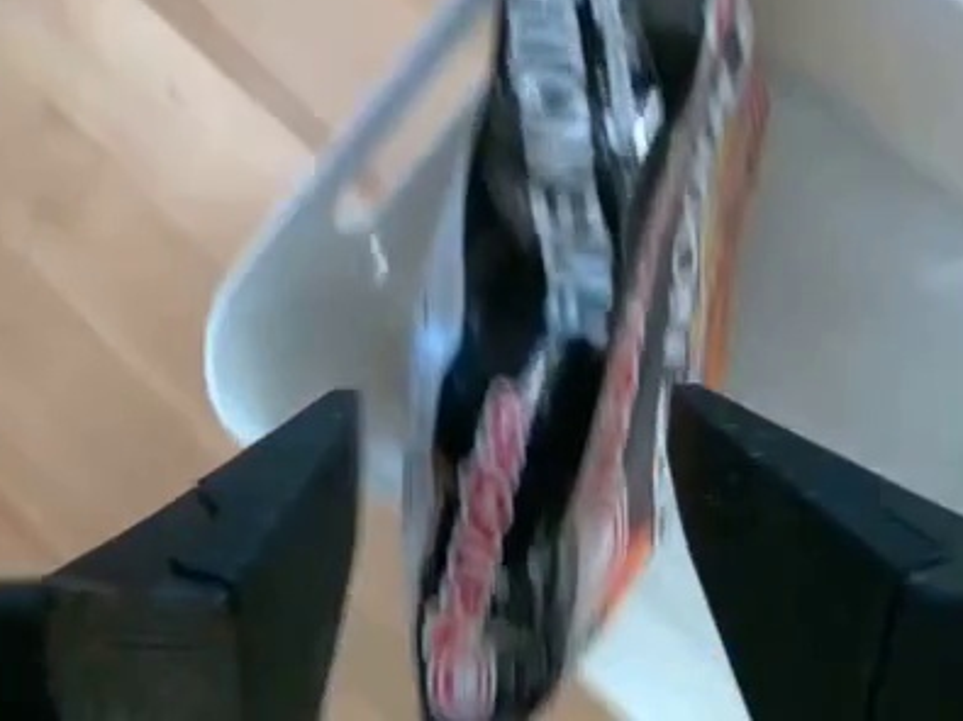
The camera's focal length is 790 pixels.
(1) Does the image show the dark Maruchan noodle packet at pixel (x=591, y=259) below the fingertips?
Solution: No.
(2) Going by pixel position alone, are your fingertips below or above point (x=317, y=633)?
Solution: Above.
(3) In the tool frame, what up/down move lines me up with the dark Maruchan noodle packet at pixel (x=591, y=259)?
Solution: Up: 2.1 centimeters.
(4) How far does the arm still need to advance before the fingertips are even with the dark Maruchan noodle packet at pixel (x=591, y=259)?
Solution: About 0.6 centimeters.
